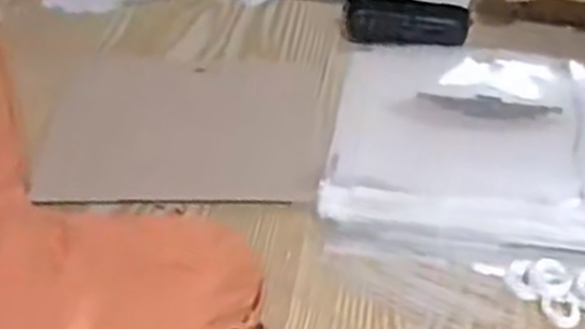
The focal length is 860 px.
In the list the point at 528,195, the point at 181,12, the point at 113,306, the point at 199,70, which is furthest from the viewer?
the point at 181,12

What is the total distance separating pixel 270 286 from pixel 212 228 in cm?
6.5

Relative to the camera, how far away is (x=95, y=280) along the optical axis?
53.7cm

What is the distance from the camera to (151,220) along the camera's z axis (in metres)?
0.58

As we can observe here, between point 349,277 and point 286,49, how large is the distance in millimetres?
280

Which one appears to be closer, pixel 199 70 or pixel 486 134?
pixel 486 134

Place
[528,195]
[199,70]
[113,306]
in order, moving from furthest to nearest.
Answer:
[199,70]
[528,195]
[113,306]

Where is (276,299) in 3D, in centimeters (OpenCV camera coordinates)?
(-0.9, 8.0, 52.8)

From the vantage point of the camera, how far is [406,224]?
572 mm

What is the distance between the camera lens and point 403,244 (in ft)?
1.84

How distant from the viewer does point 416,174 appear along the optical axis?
0.61m

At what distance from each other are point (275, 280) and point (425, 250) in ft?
0.32

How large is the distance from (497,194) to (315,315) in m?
0.16

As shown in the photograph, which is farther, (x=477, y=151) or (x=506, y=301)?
(x=477, y=151)

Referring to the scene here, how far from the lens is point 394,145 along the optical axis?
63.0 centimetres

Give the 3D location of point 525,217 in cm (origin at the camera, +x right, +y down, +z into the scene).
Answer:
(15.7, 3.6, 57.3)

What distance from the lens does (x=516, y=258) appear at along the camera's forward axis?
1.791 feet

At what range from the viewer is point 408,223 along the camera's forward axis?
0.57m

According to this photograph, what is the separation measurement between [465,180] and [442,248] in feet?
0.22

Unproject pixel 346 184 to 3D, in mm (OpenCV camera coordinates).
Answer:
(37, 14, 597)

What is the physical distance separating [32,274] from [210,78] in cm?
22.5

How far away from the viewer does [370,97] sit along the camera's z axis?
67.9cm
